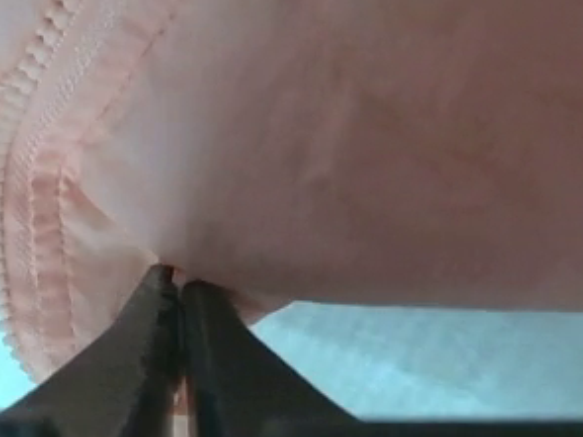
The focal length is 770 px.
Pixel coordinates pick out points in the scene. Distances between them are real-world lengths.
<question>How far would I have to move to get from pixel (x=89, y=206) to pixel (x=97, y=155) in a straight line?</question>
<answer>1.4 cm</answer>
<question>How far would I have to move to get from pixel (x=30, y=400) to pixel (x=477, y=354) in a straight line?
[A] 3.8 cm
[B] 8.0 cm</question>
<answer>B</answer>
<question>How far would I have to move to get from pixel (x=346, y=200) to pixel (x=2, y=358) in a straight line?
[A] 11.1 cm
[B] 6.9 cm</question>
<answer>A</answer>
<question>Is it the case that pixel (x=97, y=155) lies farther from the camera than pixel (x=2, y=358)?
[A] Yes
[B] No</question>
<answer>B</answer>
<question>depth check: pixel (x=346, y=200) vs pixel (x=313, y=307), which is farther
[A] pixel (x=313, y=307)
[B] pixel (x=346, y=200)</question>
<answer>A</answer>
<question>How far is pixel (x=477, y=354) from where the picture was taken?
[A] 4.4 cm
[B] 23.8 cm
[C] 13.6 cm
[D] 7.8 cm</question>
<answer>C</answer>
